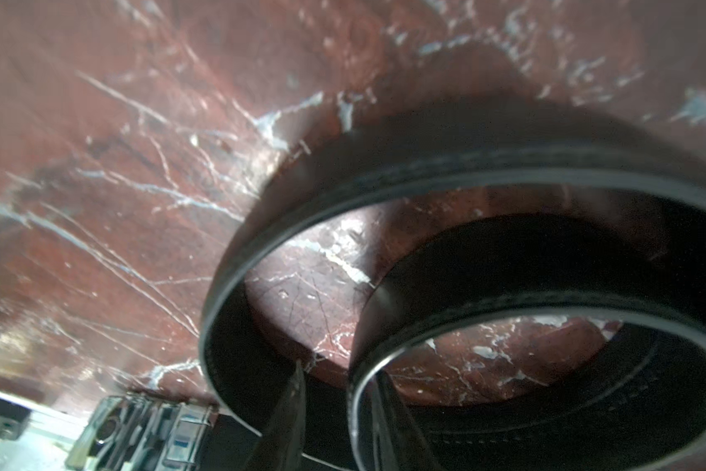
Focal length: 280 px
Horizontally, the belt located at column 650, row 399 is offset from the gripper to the right.
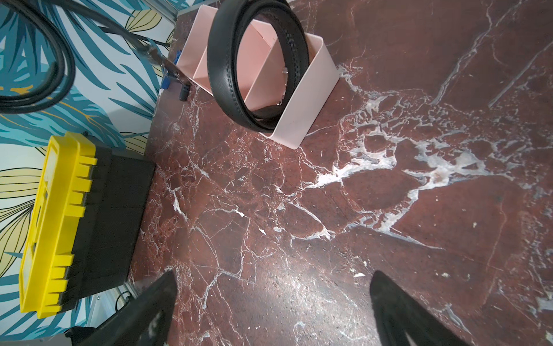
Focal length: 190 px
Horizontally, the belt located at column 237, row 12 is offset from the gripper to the left.
